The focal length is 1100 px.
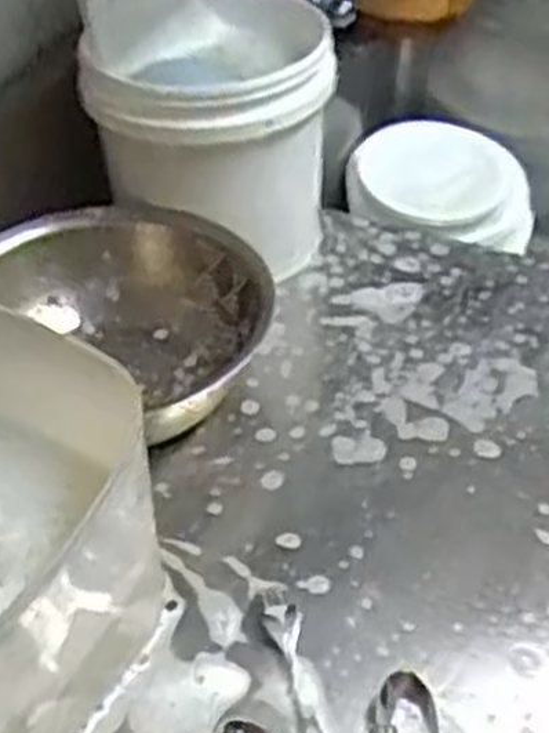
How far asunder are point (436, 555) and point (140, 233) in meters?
0.40

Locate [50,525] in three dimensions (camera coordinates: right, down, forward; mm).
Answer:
(-141, 100, 683)

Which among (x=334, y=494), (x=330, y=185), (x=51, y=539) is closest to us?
(x=51, y=539)

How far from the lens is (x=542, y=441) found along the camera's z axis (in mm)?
878

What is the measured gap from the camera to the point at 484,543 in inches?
31.12

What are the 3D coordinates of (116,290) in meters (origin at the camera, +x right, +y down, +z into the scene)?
(-0.141, -0.067, 0.992)

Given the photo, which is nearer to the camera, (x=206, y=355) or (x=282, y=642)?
(x=282, y=642)

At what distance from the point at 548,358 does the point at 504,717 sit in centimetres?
36.6

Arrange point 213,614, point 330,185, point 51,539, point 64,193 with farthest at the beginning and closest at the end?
point 330,185, point 64,193, point 213,614, point 51,539

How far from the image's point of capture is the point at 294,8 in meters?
1.04

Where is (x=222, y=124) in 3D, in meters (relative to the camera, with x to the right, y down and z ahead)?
(-0.043, -0.196, 0.924)

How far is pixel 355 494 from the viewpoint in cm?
83.4

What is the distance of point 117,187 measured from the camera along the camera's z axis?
1.03m

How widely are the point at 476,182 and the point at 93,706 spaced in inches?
38.51

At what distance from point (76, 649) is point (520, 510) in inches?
13.52

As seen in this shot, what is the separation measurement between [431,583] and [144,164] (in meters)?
0.45

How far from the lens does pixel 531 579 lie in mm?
774

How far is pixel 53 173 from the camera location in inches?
42.71

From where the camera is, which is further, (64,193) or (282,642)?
(64,193)

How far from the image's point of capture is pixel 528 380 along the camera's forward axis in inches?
36.69

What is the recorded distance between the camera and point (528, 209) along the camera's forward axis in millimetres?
1497

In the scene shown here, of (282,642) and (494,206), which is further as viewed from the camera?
(494,206)

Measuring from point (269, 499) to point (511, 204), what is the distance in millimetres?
772
